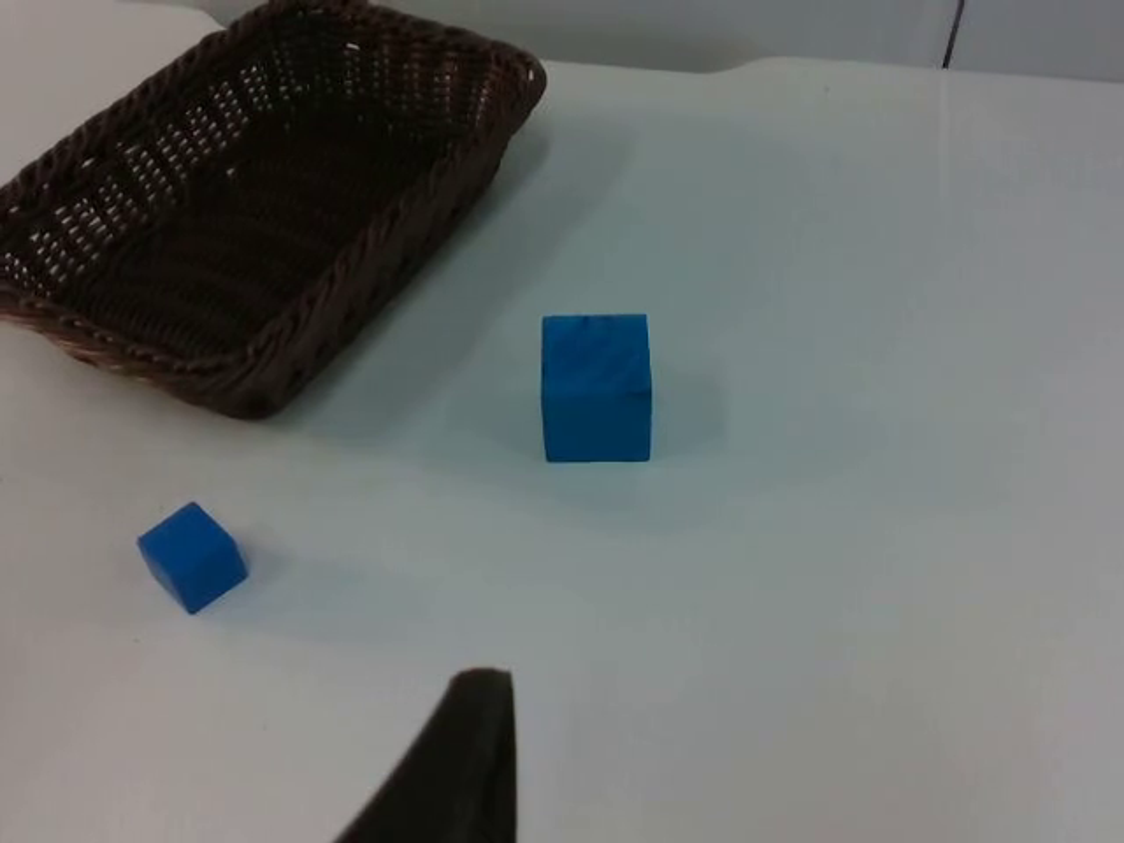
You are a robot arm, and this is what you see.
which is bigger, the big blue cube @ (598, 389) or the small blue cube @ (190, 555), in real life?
big blue cube
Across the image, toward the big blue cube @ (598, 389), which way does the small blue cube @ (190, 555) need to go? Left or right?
right
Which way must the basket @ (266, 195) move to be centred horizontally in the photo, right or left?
right
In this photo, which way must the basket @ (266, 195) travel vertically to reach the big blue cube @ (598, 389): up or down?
down
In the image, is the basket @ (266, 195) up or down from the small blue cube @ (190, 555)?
up
